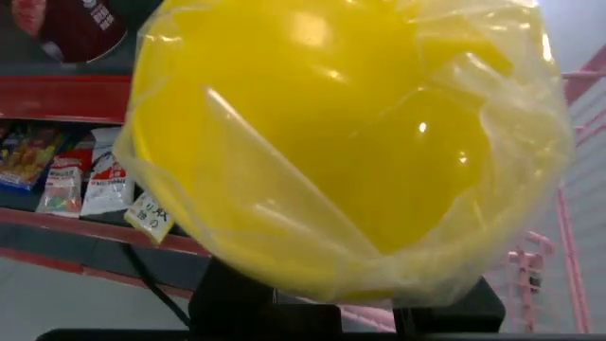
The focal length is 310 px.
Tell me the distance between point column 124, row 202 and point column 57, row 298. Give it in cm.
Approximately 82.9 centimetres.

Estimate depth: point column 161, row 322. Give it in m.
Approximately 1.055 metres.

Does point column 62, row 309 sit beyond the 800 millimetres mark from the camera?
Yes.

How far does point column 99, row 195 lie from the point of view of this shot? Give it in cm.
Approximately 70.6 centimetres.

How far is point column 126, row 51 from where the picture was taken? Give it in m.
Approximately 0.250 metres.

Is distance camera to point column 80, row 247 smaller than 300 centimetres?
Yes.

